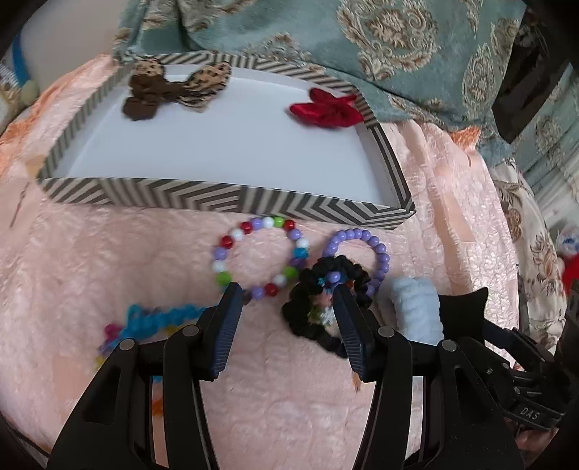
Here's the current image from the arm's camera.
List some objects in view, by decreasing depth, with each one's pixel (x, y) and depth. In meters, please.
1. red bow: [326, 110]; 0.232 m
2. purple beaded bracelet: [383, 258]; 0.178 m
3. brown leopard print bow: [150, 88]; 0.162 m
4. colorful beaded bracelet: [300, 253]; 0.160 m
5. striped box lid: [202, 195]; 0.134 m
6. light blue scrunchie: [415, 300]; 0.129 m
7. black scrunchie: [296, 311]; 0.129 m

